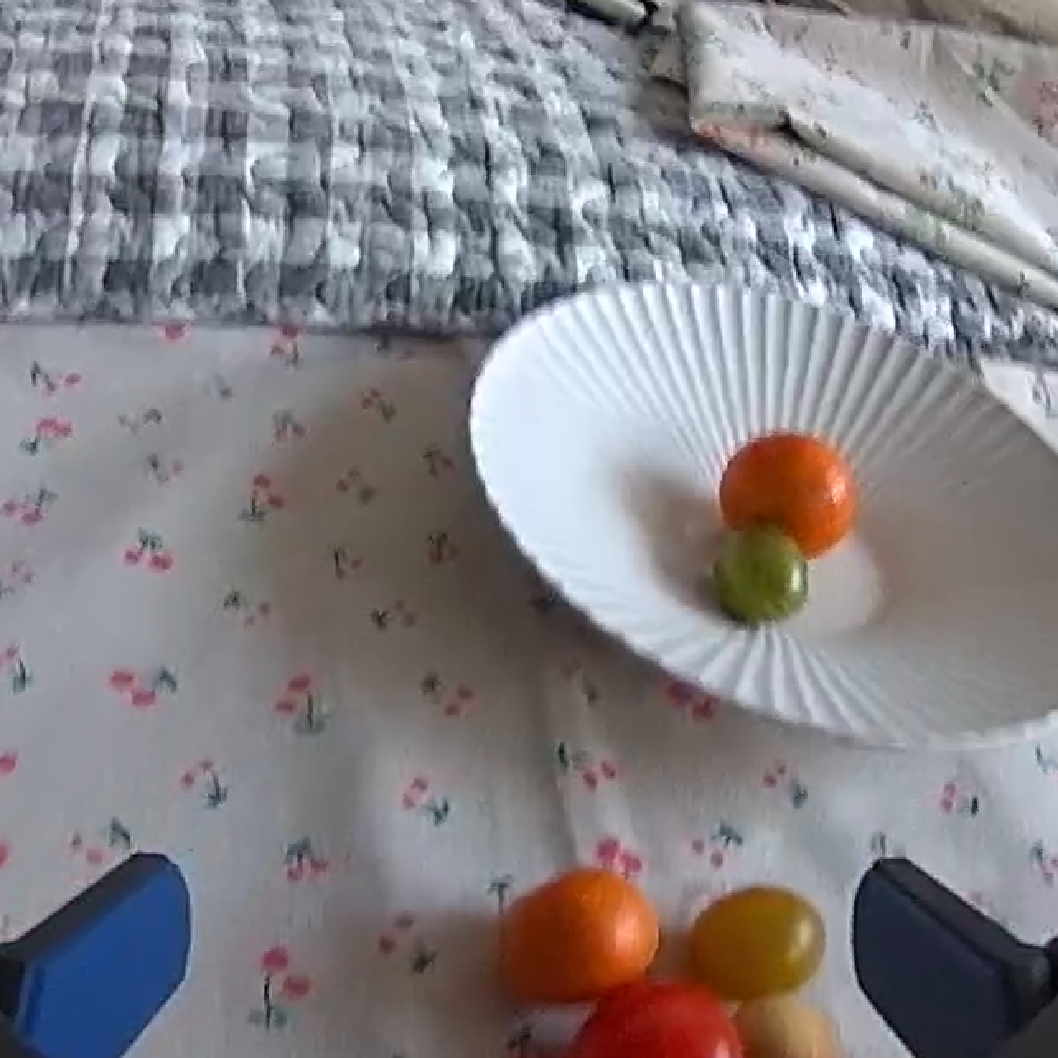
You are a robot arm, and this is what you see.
<question>From the camera's view, does the yellow-green tomato @ <755, 941> sit to the right or to the left of the small orange fruit @ <579, 933>?</question>
<answer>right</answer>
<question>On screen, relative to the green fruit @ <760, 575>, is the yellow-green tomato @ <755, 941> up or down?</question>
<answer>down</answer>
<question>In the picture, would the white ribbed plate @ <966, 666> be moved right or left to get to the yellow-green tomato @ <755, 941>?</question>
<answer>left</answer>
<question>In the picture, would the orange mandarin be moved right or left to get to the white ribbed plate @ <966, 666>?</question>
<answer>right</answer>
<question>Across the image, toward the small orange fruit @ <579, 933>, which way does the green fruit @ <760, 575> need to go? Left or right?</question>
<answer>left</answer>
<question>Which is true of the orange mandarin compared with the small orange fruit @ <579, 933>: it is farther from the camera, or it is closer to the camera?</question>
<answer>farther</answer>
<question>In the image, should the small orange fruit @ <579, 933> move up or down to reach the green fruit @ <760, 575>?</question>
<answer>up</answer>
<question>I'm curious, is the small orange fruit @ <579, 933> narrower than 3 in?</question>
<answer>yes</answer>
